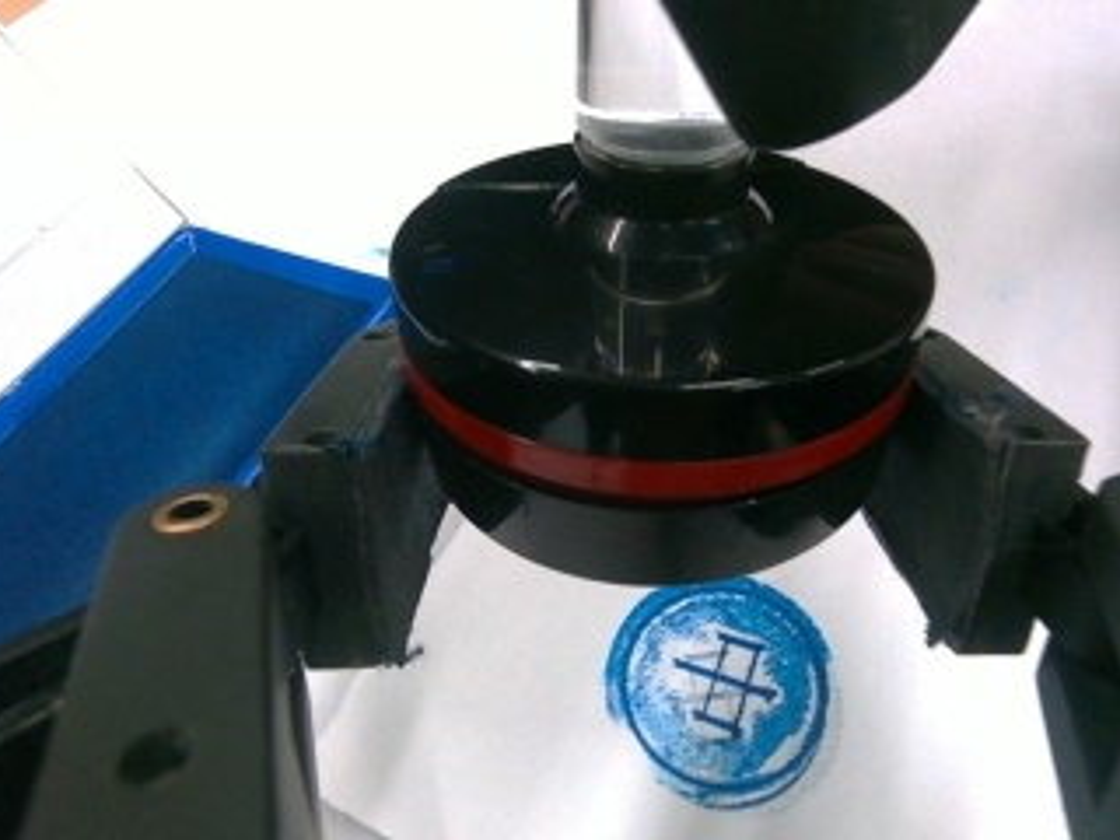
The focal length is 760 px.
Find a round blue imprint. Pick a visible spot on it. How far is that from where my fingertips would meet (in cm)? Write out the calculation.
Where the fingertips would meet: at (639, 387), depth ≈ 10.8 cm
Round blue imprint: at (715, 670), depth ≈ 15.1 cm
Forward = object depth - fingertip depth = 15.1 - 10.8 = 4.3 cm
Right of the fingertips ≈ 1.7 cm
Down from the fingertips ≈ 5.4 cm
Distance = √(forward² + right² + down²) = √(4.3² + 1.7² + 5.4²) = 7.1 cm
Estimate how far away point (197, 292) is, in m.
0.212
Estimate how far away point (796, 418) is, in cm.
6.2
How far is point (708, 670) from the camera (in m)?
0.151
